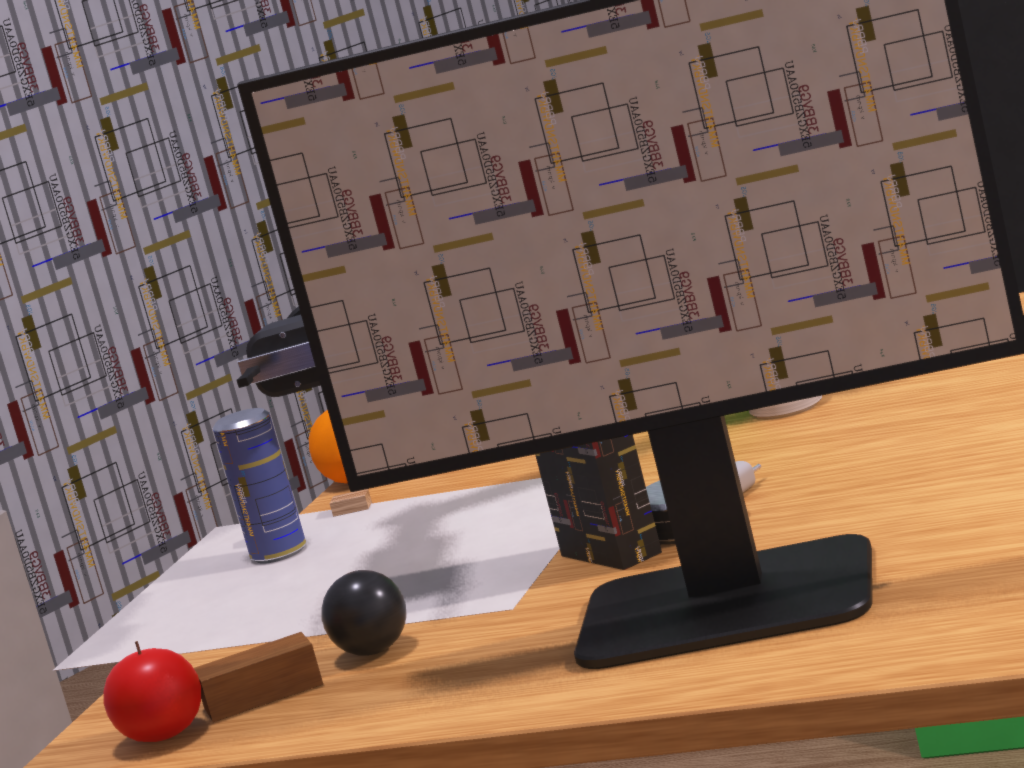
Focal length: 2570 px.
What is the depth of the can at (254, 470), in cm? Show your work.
Actual size ≈ 13.9 cm
Endpoints: (238, 411), (280, 559)
Apparent size = √((280 − 238)² + (559 − 411)²) = 154 px
Depth = focal length × actual size ÷ apparent size = 2570 × 13.9 ÷ 154 = 232.0 cm
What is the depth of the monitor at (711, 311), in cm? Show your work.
Actual size ≈ 51.1 cm
Endpoints: (323, 393), (1009, 249)
Apparent size = √((1009 − 323)² + (393 − 249)²) = 701 px
Depth = focal length × actual size ÷ apparent size = 2570 × 51.1 ÷ 701 = 187.3 cm
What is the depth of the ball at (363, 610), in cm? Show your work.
Actual size ≈ 6.5 cm
Endpoints: (363, 570), (363, 654)
Apparent size = 654 − 570 = 84 px
Depth = focal length × actual size ÷ apparent size = 2570 × 6.5 ÷ 84 = 198.9 cm
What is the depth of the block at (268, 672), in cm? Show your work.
Actual size ≈ 9.2 cm
Endpoints: (201, 696), (315, 656)
Apparent size = √((315 − 201)² + (696 − 656)²) = 121 px
Depth = focal length × actual size ÷ apparent size = 2570 × 9.2 ÷ 121 = 195.4 cm
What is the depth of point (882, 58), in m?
1.792
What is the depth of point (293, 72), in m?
1.850
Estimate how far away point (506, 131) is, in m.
1.841
